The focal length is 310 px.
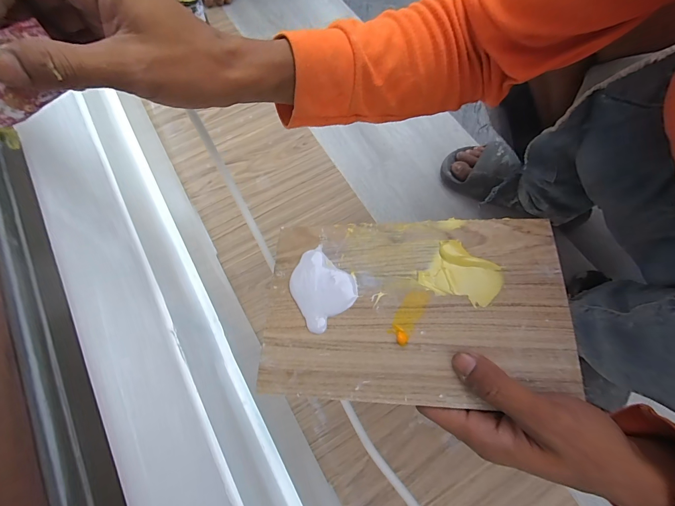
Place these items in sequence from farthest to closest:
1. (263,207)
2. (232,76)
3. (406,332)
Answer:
(263,207) > (406,332) > (232,76)

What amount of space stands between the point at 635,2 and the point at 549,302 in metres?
0.222

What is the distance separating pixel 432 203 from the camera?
2.154ft

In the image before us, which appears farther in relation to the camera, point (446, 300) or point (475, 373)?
point (446, 300)

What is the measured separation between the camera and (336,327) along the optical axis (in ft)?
0.859

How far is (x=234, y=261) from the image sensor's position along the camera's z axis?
0.620 meters

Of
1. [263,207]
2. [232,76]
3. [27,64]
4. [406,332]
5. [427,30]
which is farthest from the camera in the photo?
[263,207]

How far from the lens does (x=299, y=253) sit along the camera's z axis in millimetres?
297

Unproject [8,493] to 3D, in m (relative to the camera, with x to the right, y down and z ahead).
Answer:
(-0.112, 0.082, 0.106)

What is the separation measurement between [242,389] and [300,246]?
0.191 meters

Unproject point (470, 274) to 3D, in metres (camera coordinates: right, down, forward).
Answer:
(0.111, 0.018, 0.260)

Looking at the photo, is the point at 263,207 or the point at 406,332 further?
the point at 263,207

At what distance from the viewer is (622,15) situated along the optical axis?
230 mm

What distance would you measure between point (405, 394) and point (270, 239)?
46.2 centimetres

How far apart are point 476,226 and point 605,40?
17.5 cm

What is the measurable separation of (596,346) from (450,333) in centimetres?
26.6

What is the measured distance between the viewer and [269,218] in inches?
25.76

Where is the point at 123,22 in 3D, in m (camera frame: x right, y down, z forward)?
(-0.120, -0.130, 0.175)

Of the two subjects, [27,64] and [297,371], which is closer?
[27,64]

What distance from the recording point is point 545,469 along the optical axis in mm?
197

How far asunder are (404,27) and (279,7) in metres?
0.826

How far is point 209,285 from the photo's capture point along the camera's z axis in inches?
23.51

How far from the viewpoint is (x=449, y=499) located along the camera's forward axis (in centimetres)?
48.3
